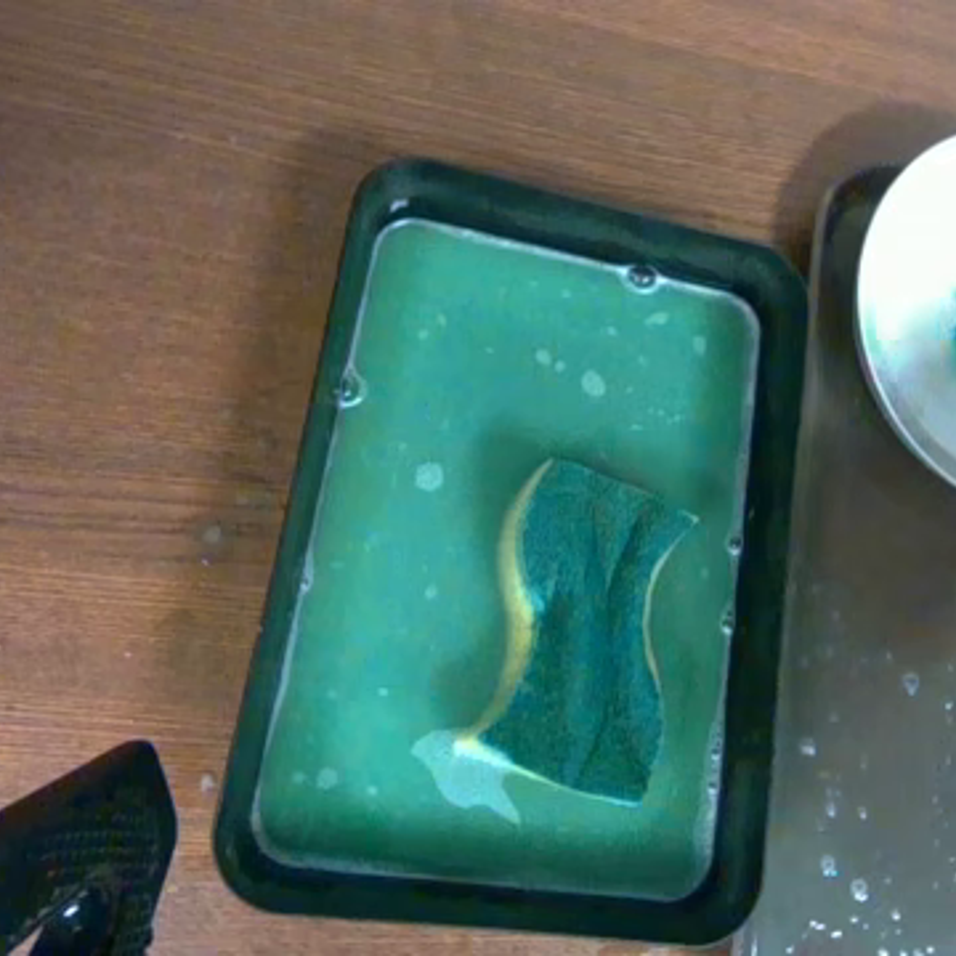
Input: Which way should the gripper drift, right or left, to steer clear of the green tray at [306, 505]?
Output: right
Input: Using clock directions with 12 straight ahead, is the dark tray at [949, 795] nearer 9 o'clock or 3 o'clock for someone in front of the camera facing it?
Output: 9 o'clock
